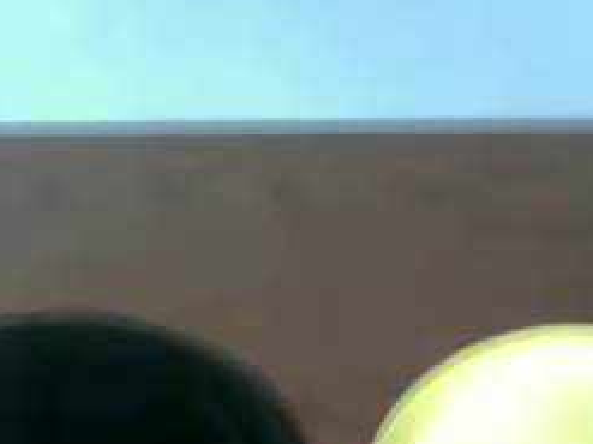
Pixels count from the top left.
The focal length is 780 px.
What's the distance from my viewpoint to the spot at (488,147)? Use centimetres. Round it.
59

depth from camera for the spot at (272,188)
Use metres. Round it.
0.60

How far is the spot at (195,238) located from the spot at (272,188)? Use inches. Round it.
3

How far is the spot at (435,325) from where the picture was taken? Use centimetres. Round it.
44

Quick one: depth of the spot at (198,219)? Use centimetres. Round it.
58

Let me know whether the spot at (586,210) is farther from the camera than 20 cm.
yes

